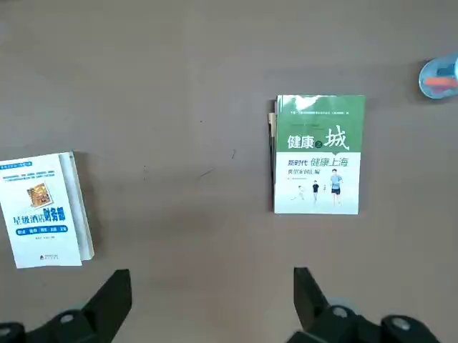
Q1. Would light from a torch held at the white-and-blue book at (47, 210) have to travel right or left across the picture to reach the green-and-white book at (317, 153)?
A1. right

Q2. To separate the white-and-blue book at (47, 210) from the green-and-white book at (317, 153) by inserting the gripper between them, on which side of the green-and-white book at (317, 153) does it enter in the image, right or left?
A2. left

